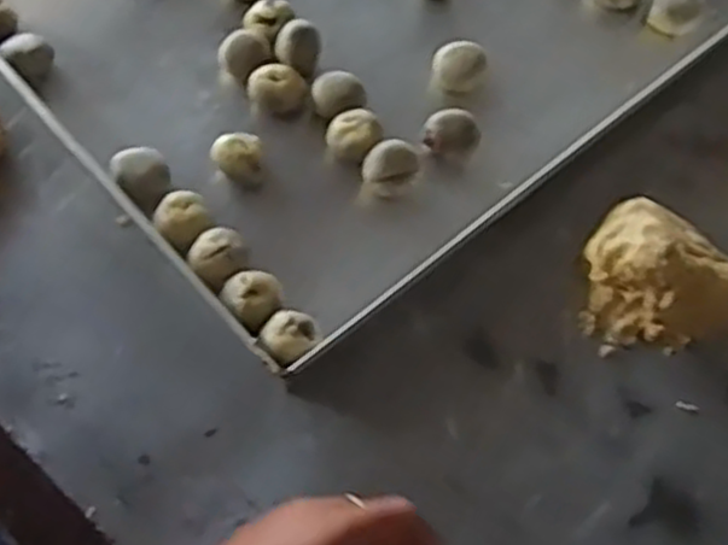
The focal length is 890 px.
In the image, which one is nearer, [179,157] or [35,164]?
[35,164]

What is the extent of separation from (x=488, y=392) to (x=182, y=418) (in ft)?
0.629

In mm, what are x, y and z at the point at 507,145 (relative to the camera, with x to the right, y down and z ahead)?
(108, -96, 672)

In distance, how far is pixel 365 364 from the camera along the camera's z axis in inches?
22.37

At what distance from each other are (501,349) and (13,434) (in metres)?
0.309

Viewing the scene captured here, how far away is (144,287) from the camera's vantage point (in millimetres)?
588

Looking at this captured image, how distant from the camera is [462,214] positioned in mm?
629

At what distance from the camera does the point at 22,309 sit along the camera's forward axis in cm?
57.9

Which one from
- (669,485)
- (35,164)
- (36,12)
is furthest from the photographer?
(36,12)

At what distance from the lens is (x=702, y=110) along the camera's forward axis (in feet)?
2.231

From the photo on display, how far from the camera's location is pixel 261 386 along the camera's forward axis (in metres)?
0.551

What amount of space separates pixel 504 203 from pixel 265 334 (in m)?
0.191

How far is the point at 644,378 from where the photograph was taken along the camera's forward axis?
57.3 centimetres

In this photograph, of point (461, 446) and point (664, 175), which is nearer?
point (461, 446)

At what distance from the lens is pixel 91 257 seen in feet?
1.966

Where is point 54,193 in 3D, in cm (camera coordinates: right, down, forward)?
(-21.7, -5.5, 61.3)

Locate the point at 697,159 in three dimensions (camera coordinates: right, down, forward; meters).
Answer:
(0.246, -0.084, 0.665)

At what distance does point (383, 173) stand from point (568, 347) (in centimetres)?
17.5

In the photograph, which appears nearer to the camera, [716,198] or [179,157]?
[716,198]

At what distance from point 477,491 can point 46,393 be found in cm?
27.1

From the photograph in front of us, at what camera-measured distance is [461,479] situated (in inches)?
21.17

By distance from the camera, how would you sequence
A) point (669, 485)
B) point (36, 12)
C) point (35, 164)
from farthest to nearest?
point (36, 12)
point (35, 164)
point (669, 485)

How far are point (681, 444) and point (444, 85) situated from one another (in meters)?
0.311
